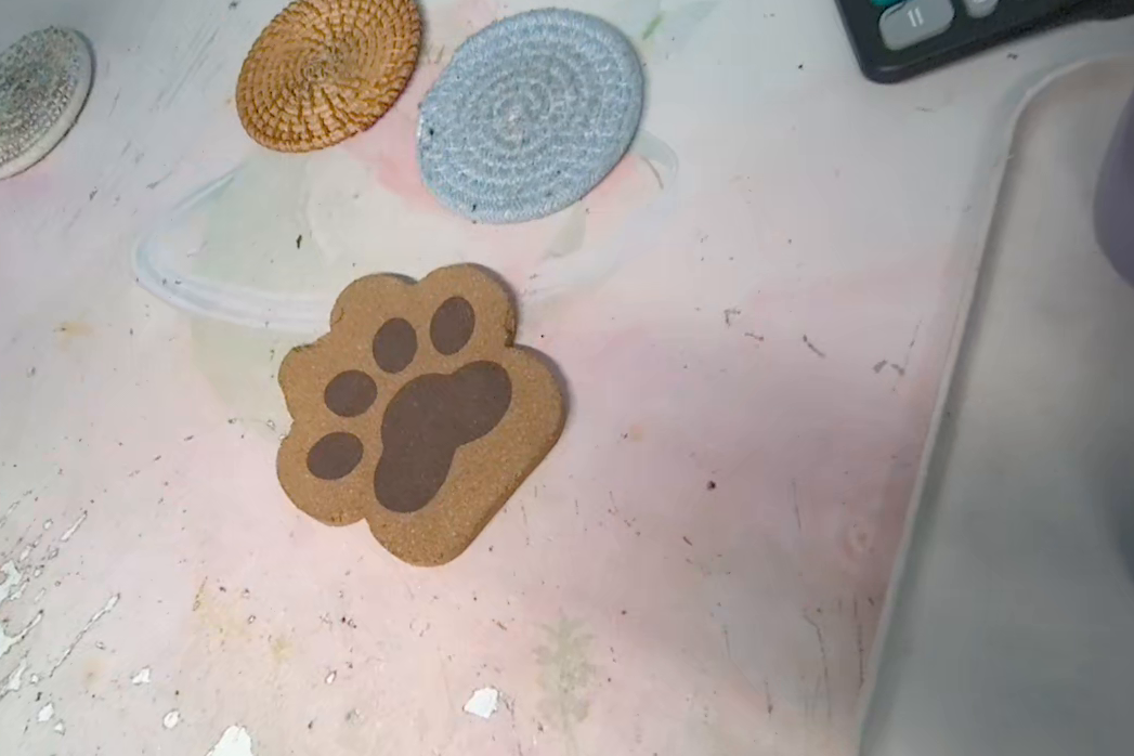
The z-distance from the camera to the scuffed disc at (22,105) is 47 cm.
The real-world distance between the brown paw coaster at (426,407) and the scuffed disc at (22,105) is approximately 37 cm.
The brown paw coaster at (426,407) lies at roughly 30 cm from the camera.
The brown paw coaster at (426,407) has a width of 12 cm.
